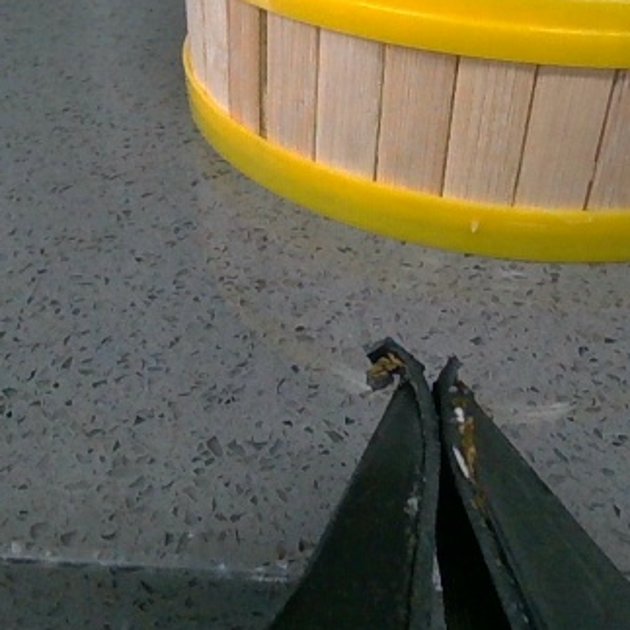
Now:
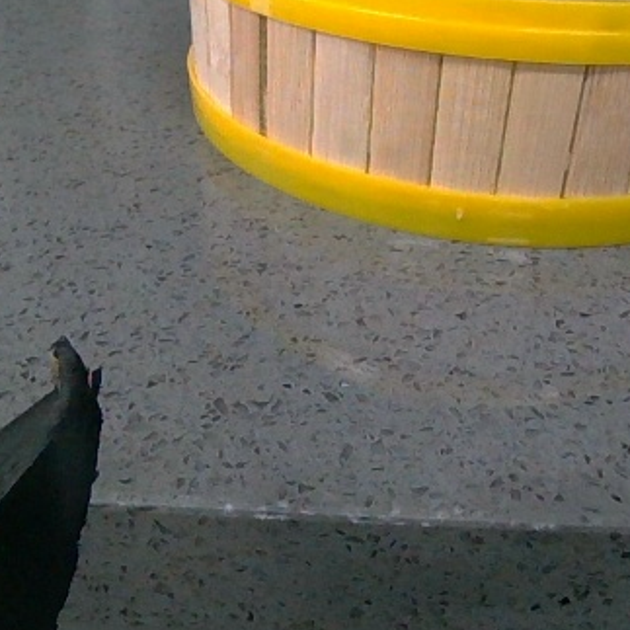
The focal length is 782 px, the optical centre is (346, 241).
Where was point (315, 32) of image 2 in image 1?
[319, 28]
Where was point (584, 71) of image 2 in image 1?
[613, 75]
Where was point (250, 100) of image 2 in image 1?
[249, 99]
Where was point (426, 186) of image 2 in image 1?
[438, 195]
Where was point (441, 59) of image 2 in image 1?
[458, 61]
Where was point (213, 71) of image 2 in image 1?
[210, 66]
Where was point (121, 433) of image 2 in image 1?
[105, 479]
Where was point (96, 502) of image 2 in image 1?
[75, 561]
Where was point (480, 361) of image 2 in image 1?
[498, 395]
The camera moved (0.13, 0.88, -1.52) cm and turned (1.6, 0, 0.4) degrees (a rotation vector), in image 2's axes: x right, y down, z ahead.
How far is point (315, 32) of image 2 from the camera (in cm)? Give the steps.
Same point in image 1: (319, 28)
Lens distortion: small
Corrected for the turn = (319, 28) rotated by (-1.6, 0, -0.4) degrees = (318, 51)
Disparity in y = 51 - 32 = 19 px
Pixels from centre = 51 - 241 = -190 px
Depth = (focal length * move down - pixels from centre * move ahead) / disparity = (782 * 0.88 - (-190) * (-1.52)) / 19 = (688.16 - 288.8) / 19 = 399.36 / 19 = 21.0 cm
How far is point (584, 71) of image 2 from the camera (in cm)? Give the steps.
Same point in image 1: (613, 75)
Lens distortion: small
Corrected for the turn = (613, 75) rotated by (-1.6, 0, -0.4) degrees = (610, 96)
Disparity in x = 610 - 584 = 26 px
Pixels from centre = 610 - 346 = 264 px
Depth = (focal length * move right - pixels from centre * move ahead) / disparity = (782 * 0.13 - 264 * (-1.52)) / 26 = (101.66 - (-401.28)) / 26 = 502.94 / 26 = 19.3 cm
